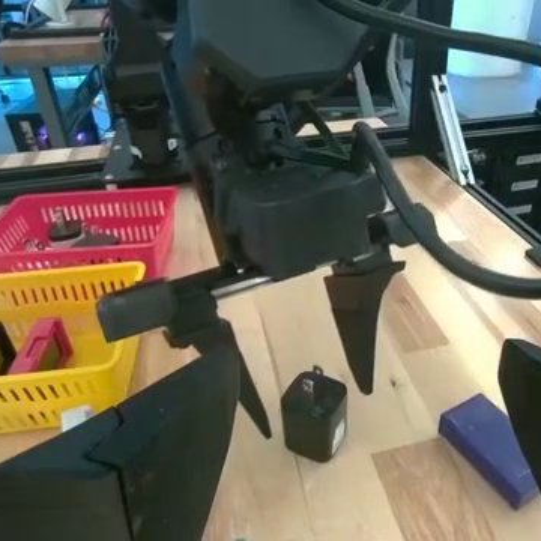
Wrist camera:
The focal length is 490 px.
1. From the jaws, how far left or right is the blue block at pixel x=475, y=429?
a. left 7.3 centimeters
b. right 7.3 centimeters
b
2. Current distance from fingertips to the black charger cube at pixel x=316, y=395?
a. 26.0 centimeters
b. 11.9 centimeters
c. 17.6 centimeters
c
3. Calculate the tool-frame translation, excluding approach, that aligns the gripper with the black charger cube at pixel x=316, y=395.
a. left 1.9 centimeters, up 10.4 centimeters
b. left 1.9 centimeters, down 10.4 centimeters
b
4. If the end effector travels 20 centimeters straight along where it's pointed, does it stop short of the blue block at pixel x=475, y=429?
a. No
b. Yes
a
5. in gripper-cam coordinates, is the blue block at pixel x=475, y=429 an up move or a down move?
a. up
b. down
b
